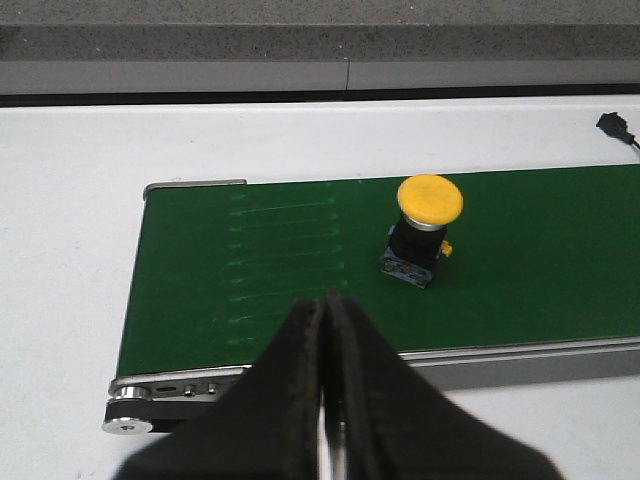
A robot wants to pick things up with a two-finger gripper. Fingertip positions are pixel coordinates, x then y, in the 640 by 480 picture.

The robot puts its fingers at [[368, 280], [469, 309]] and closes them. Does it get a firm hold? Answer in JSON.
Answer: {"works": false, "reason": "misses"}

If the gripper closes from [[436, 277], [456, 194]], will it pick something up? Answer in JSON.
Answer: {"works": true}

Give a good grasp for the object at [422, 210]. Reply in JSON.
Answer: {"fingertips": [[376, 212], [468, 239]]}

